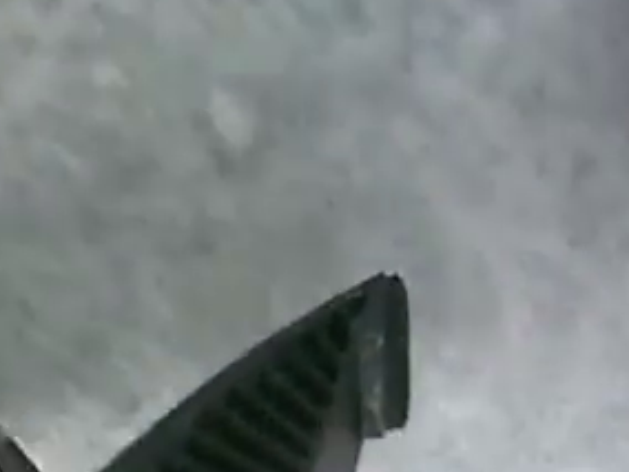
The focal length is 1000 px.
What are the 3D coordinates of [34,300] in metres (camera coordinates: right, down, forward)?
(-0.056, 0.013, 0.220)

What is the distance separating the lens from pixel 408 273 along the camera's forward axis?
0.682 ft

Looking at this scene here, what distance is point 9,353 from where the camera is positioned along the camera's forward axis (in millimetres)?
226

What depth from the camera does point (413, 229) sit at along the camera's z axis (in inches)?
7.98

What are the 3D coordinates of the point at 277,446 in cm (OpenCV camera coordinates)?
(-0.3, 2.1, 10.4)

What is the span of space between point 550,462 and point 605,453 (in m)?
0.013

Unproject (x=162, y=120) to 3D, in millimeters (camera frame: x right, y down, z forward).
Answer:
(-29, -22, 197)

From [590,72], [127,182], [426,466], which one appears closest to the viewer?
[590,72]

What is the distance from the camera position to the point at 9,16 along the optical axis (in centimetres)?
19.0

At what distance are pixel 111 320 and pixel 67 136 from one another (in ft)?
0.137

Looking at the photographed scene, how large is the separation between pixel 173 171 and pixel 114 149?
12mm

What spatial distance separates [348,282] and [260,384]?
10.0 cm

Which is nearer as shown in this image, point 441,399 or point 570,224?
point 570,224

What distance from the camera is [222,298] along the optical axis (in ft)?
0.707

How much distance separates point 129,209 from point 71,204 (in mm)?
11

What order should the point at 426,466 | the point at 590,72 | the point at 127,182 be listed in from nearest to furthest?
the point at 590,72
the point at 127,182
the point at 426,466

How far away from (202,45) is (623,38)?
78 millimetres

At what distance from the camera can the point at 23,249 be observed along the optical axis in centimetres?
21.4

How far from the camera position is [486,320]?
0.694 feet

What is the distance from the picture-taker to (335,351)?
119 millimetres

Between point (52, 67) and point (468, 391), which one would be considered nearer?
point (52, 67)

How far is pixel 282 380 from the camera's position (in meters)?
0.113

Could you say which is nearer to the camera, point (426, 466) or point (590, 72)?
point (590, 72)
